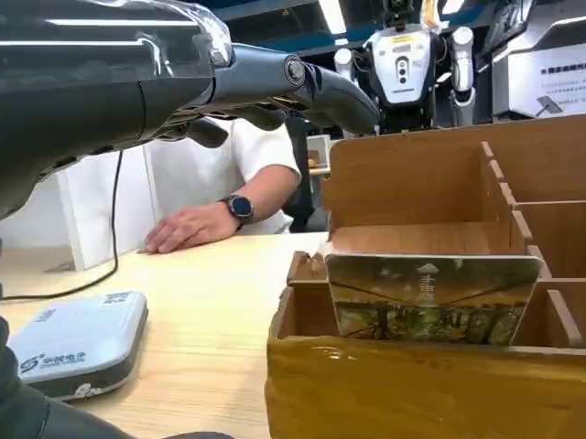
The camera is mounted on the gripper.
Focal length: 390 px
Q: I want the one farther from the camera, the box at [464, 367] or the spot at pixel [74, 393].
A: the spot at pixel [74, 393]
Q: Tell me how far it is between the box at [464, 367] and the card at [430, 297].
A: about 0.029 metres
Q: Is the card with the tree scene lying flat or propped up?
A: Propped up
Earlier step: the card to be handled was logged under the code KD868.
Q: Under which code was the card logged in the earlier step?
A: The card was logged under the code KD868.
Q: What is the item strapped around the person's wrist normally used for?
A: Telling the time
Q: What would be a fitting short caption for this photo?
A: Robot hand above a desk organizer
